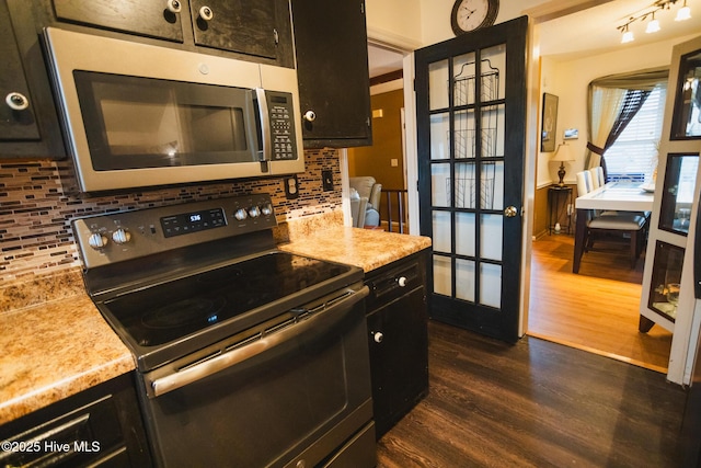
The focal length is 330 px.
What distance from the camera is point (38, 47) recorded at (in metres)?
0.80

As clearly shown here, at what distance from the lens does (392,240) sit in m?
1.60

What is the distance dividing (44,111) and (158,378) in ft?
2.30

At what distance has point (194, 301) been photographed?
103 centimetres

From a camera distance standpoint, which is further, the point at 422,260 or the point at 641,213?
the point at 641,213

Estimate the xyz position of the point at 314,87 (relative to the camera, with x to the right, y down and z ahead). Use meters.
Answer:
(-0.14, -0.60, 1.36)

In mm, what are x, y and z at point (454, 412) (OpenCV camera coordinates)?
(531, 915, 1713)

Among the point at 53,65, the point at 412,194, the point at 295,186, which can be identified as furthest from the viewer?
the point at 412,194

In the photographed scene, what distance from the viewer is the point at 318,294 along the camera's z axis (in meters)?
1.07

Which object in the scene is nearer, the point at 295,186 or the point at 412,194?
the point at 295,186

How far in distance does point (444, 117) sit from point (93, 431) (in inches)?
94.5

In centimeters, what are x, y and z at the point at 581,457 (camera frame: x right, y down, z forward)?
(97, 94, 141)

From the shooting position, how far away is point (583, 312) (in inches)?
105

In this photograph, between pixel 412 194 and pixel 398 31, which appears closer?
pixel 398 31

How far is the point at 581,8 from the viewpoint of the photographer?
1852 millimetres

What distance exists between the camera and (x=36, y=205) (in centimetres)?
105

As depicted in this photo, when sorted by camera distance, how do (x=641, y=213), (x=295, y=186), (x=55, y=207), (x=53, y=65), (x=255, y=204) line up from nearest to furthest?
(x=53, y=65)
(x=55, y=207)
(x=255, y=204)
(x=295, y=186)
(x=641, y=213)

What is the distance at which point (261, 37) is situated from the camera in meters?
1.16

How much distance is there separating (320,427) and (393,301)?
22.6 inches

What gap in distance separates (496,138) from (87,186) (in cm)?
214

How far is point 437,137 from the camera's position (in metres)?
2.42

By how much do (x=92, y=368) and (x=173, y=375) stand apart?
15cm

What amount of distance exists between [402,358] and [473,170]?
1.40 m
